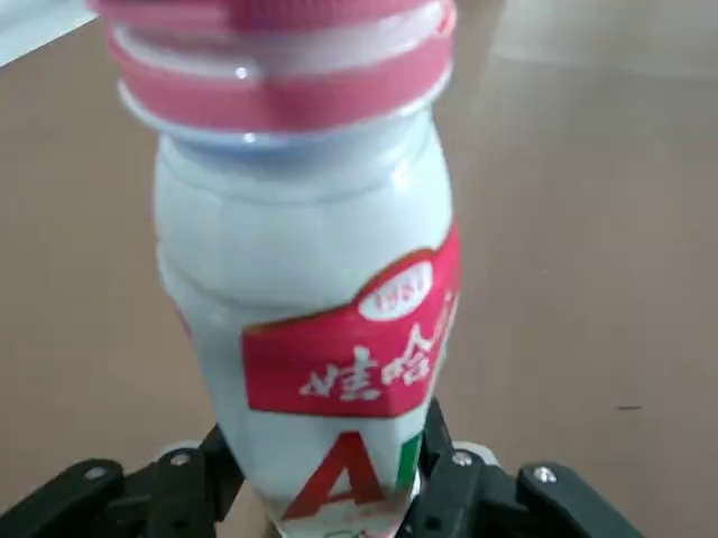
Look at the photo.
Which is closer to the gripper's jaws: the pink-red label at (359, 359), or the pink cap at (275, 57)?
The pink-red label
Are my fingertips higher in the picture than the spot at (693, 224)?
No
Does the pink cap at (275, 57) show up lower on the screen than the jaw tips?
No
